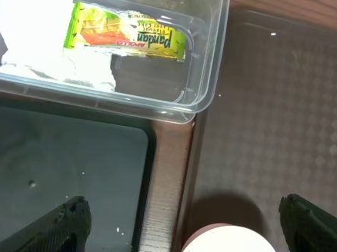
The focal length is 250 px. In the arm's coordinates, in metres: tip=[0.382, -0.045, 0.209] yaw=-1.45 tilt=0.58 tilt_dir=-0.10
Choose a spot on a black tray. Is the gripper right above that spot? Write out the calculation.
Black tray: at (36, 173)
Where the gripper would land: (157, 167)
Offset right in the image ≈ -0.141 m
Offset up in the image ≈ -0.007 m
Image right, in the arm's axes = (cos(yaw), sin(yaw)) = (cos(-1.45), sin(-1.45)) = (0.121, -0.993)
Image up, in the arm's axes = (-sin(yaw), cos(yaw)) = (0.993, 0.121)
Move = offset right · image right + offset up · image up = -0.141 · (0.121, -0.993) + (-0.007) · (0.993, 0.121) = (-0.024, 0.139) m
New position = tip + move = (0.382, -0.045) + (-0.024, 0.139) = (0.358, 0.094) m
Distance to move = √((-0.024)² + 0.139²) = 0.141 m
Lined up (within 0.02 m)? 0.141 ≥ 0.02, so no
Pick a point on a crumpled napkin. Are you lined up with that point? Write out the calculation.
Crumpled napkin: at (36, 24)
Where the gripper would land: (157, 167)
Offset right in the image ≈ -0.136 m
Offset up in the image ≈ 0.158 m
Image right, in the arm's axes = (cos(yaw), sin(yaw)) = (cos(-1.45), sin(-1.45)) = (0.121, -0.993)
Image up, in the arm's axes = (-sin(yaw), cos(yaw)) = (0.993, 0.121)
Move = offset right · image right + offset up · image up = -0.136 · (0.121, -0.993) + 0.158 · (0.993, 0.121) = (0.140, 0.154) m
New position = tip + move = (0.382, -0.045) + (0.140, 0.154) = (0.522, 0.109) m
Distance to move = √(0.140² + 0.154²) = 0.208 m
Lined up (within 0.02 m)? 0.208 ≥ 0.02, so no
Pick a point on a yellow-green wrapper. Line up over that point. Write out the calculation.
Yellow-green wrapper: at (128, 32)
Where the gripper would land: (157, 167)
Offset right in the image ≈ -0.039 m
Offset up in the image ≈ 0.161 m
Image right, in the arm's axes = (cos(yaw), sin(yaw)) = (cos(-1.45), sin(-1.45)) = (0.121, -0.993)
Image up, in the arm's axes = (-sin(yaw), cos(yaw)) = (0.993, 0.121)
Move = offset right · image right + offset up · image up = -0.039 · (0.121, -0.993) + 0.161 · (0.993, 0.121) = (0.155, 0.058) m
New position = tip + move = (0.382, -0.045) + (0.155, 0.058) = (0.537, 0.013) m
Distance to move = √(0.155² + 0.058²) = 0.165 m
Lined up to begin with (within 0.02 m)? 0.165 ≥ 0.02, so no
